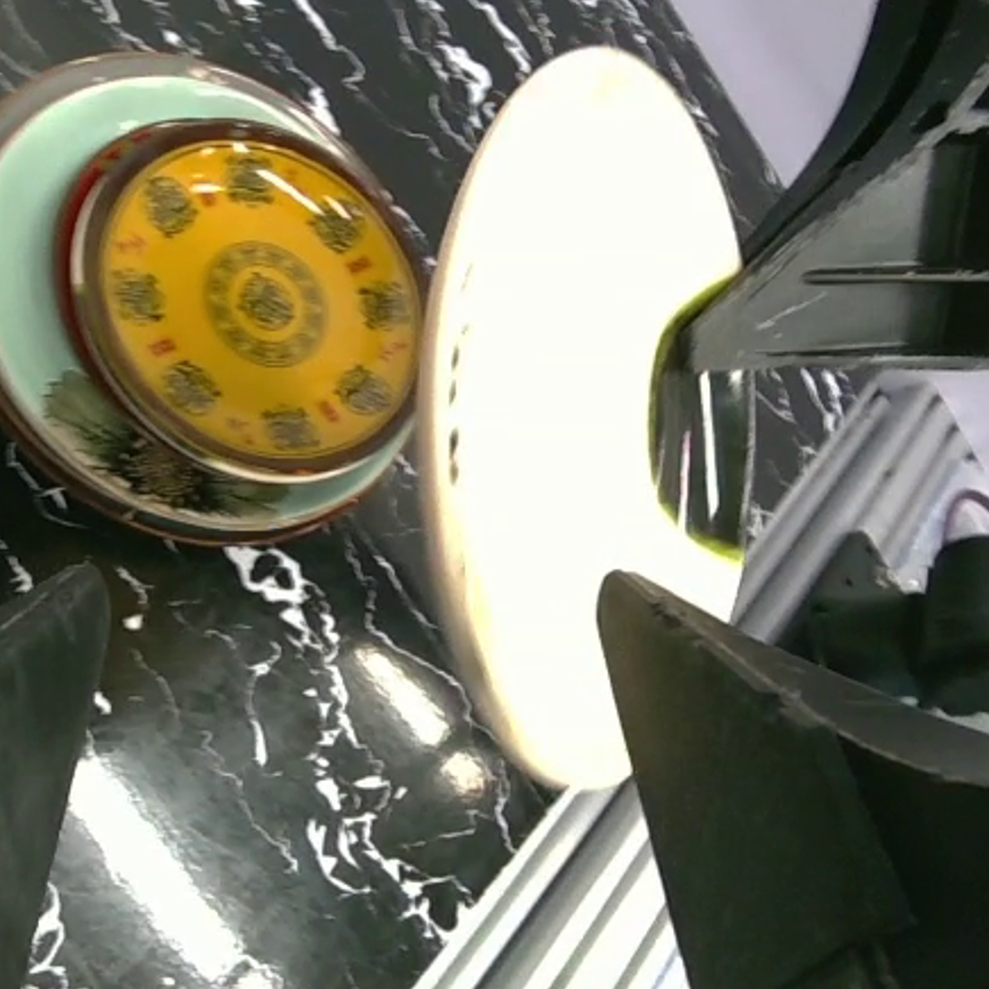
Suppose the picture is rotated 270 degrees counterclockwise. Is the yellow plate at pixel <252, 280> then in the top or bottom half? top
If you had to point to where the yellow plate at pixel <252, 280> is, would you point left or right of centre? left
